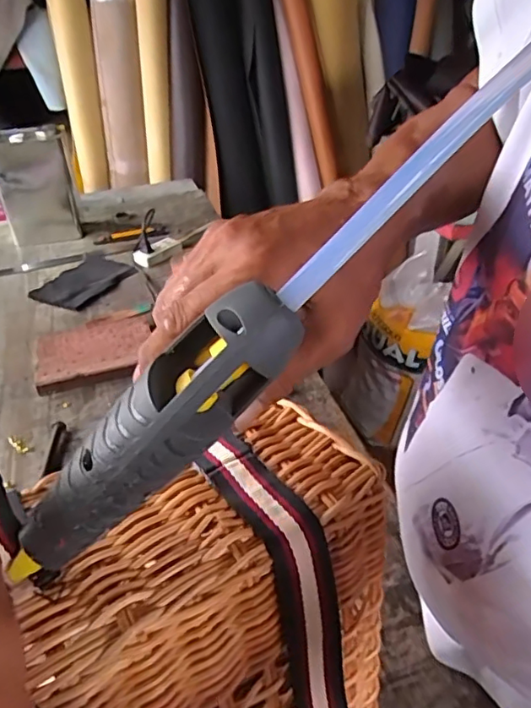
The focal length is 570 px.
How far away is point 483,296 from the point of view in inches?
13.02

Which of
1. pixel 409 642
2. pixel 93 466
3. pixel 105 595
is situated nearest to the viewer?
pixel 93 466

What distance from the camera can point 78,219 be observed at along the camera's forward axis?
1464 millimetres

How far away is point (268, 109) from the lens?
2272 millimetres

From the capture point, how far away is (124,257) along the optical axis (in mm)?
1265

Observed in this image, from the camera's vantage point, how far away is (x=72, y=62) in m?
2.20

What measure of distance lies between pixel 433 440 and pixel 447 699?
0.26 m

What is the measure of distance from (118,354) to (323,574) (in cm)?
69.8

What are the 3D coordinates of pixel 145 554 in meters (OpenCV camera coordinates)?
(-0.054, 0.091, 0.262)

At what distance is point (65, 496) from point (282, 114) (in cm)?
234.5

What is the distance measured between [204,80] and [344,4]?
2.063 ft

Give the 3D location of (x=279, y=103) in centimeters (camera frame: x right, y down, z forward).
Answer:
(5.8, -102.1, 228.6)

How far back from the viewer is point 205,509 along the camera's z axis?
0.28m

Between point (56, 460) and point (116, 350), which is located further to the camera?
point (116, 350)

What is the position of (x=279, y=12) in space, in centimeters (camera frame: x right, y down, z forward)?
(5.4, -130.3, 212.7)

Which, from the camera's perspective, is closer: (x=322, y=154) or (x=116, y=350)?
(x=116, y=350)

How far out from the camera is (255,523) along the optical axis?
271mm

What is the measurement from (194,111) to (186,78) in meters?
0.12

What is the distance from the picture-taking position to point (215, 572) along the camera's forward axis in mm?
251

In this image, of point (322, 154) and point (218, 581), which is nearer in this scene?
point (218, 581)

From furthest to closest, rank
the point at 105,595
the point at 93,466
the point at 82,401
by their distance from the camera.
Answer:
1. the point at 82,401
2. the point at 105,595
3. the point at 93,466

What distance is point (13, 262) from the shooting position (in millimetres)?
1292
